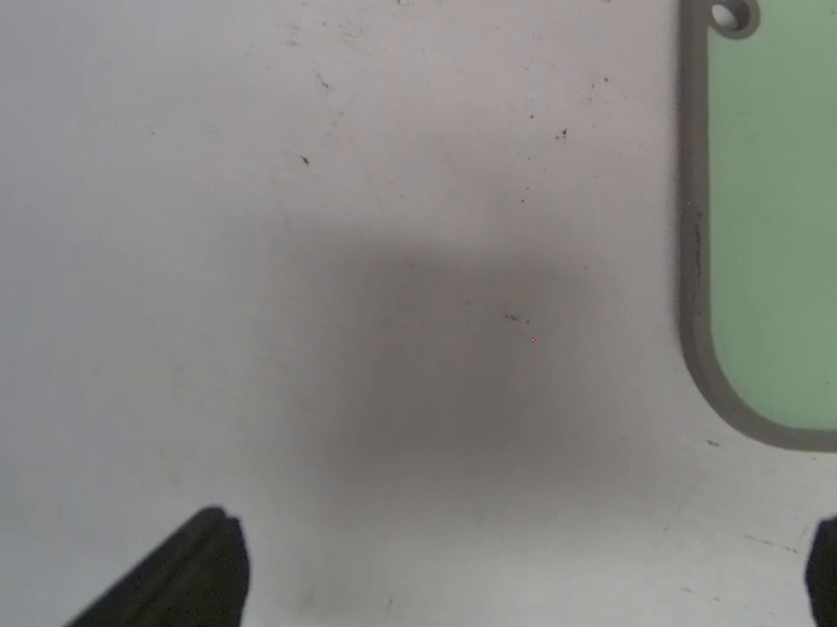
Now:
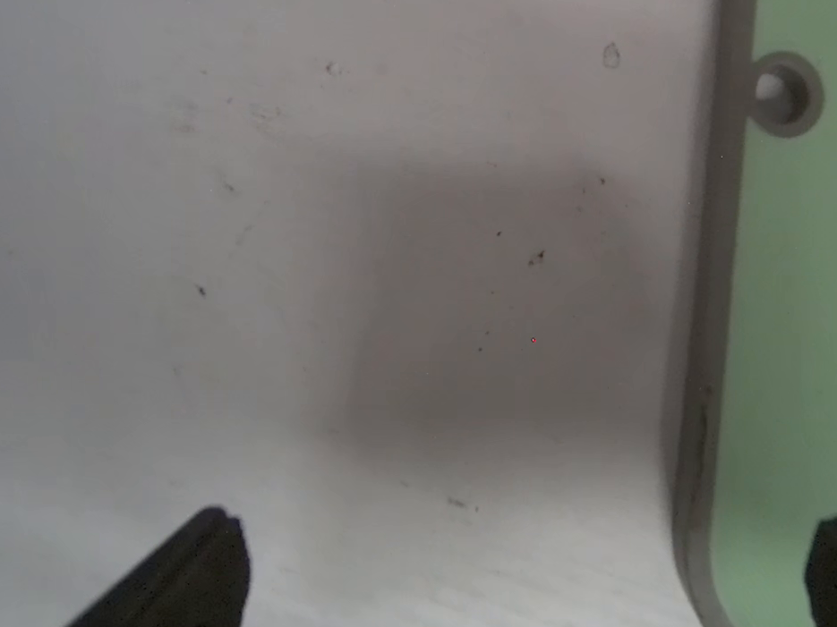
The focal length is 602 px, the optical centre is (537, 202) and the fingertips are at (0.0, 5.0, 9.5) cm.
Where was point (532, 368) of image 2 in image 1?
[563, 213]
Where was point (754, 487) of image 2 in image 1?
[739, 285]
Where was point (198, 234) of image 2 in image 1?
[301, 119]
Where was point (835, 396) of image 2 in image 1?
[793, 219]
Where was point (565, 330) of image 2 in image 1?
[586, 185]
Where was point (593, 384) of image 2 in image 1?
[610, 222]
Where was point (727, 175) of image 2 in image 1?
[697, 73]
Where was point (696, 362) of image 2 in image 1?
[687, 200]
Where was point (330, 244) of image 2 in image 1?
[404, 125]
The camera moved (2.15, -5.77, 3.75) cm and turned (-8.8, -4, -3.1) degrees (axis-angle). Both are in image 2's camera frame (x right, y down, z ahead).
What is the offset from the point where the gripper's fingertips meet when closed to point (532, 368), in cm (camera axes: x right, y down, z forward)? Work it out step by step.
In image 1: (563, 213)
Lens distortion: small
With the camera's turn undone = (563, 213) rotated by (8.8, 4, 3.1) degrees = (608, 122)
Parallax in y = 122 - 368 = -246 px
Pixels from centre = 122 - 202 = -80 px
Depth = (focal length * move down - pixels from centre * move ahead) / parallax = (602 * (-5.77) - (-80) * 3.75) / (-246) = (-3473.54 - (-300)) / (-246) = -3173.54 / (-246) = 12.9 cm
Right of the camera ~ -0.1 cm
Down from the camera ~ 3.3 cm
Offset = (right, down, depth) - fingertips = (-0.1, 3.3, 12.9) - (0.0, 5.0, 9.5) = (-0.1, -1.7, 3.4) cm
Between the fingers? no
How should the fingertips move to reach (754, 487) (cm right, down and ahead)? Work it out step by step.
In image 1: (739, 285)
Lens distortion: small
With the camera's turn undone = (739, 285) rotated by (8.8, 4, 3.1) degrees = (782, 205)
Parallax in y = 205 - 487 = -282 px
Pixels from centre = 205 - 202 = 3 px
Depth = (focal length * move down - pixels from centre * move ahead) / parallax = (602 * (-5.77) - 3 * 3.75) / (-282) = (-3473.54 - 11.25) / (-282) = -3484.79 / (-282) = 12.4 cm
Right of the camera ~ 4.4 cm
Down from the camera ~ 5.5 cm
Offset = (right, down, depth) - fingertips = (4.4, 5.5, 12.4) - (0.0, 5.0, 9.5) = (4.4, 0.5, 2.9) cm
Between the fingers? no
